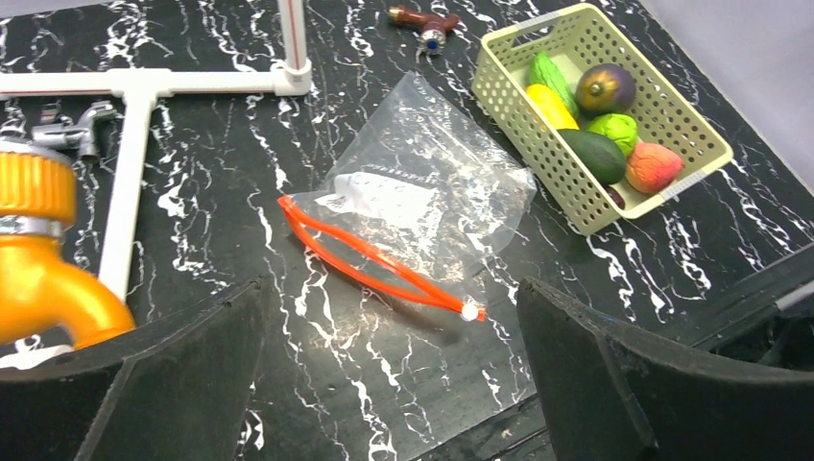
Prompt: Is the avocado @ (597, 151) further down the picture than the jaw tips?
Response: no

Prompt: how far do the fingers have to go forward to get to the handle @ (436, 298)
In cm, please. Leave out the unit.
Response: 13.0

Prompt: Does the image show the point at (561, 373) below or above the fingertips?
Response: below

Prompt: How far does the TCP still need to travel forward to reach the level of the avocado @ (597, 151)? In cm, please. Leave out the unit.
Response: 29.7

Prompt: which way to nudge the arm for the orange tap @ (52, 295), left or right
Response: left

